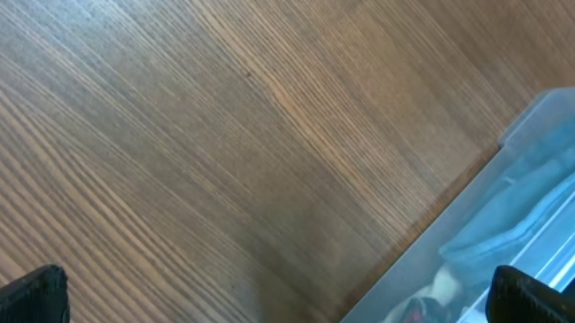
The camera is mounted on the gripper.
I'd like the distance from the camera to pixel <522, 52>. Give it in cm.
35.4 cm
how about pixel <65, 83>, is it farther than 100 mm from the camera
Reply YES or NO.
YES
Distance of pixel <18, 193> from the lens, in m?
0.281 m
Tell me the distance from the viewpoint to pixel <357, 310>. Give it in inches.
13.8 in
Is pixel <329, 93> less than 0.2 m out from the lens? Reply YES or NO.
NO
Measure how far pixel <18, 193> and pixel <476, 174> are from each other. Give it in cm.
34.1 cm
